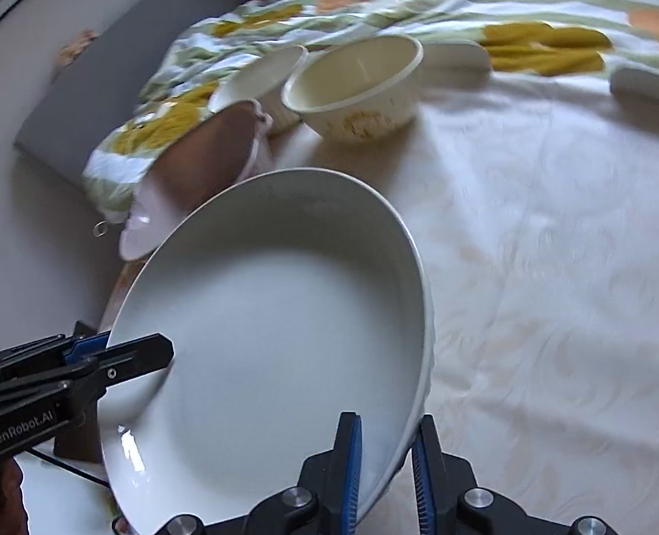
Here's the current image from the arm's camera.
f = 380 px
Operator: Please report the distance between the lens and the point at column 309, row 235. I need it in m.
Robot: 0.156 meters
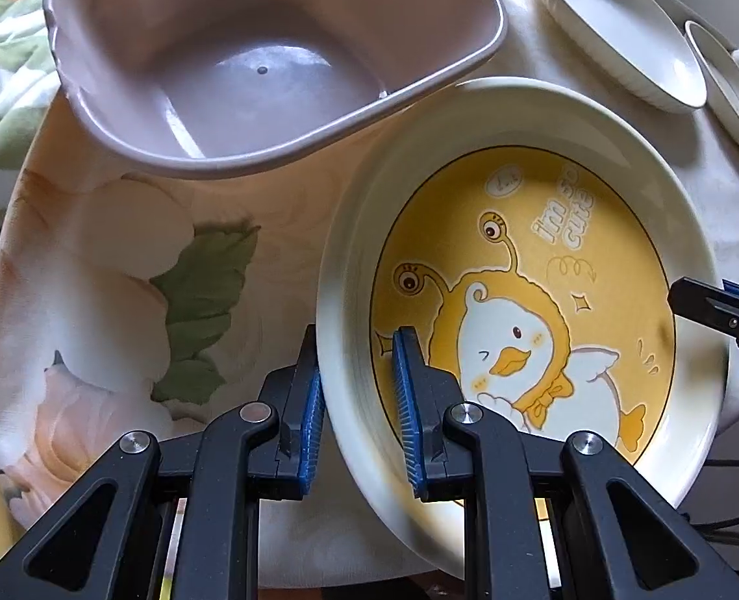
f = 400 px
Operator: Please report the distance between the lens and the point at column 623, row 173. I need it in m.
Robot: 0.155 meters
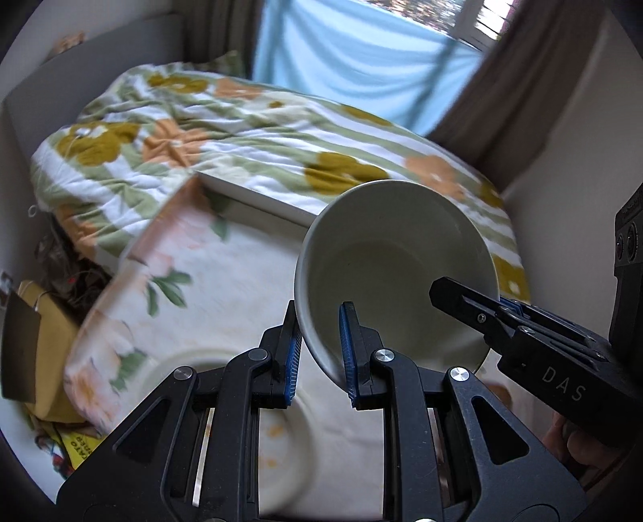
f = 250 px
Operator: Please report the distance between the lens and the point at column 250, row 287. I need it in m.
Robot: 0.276 meters
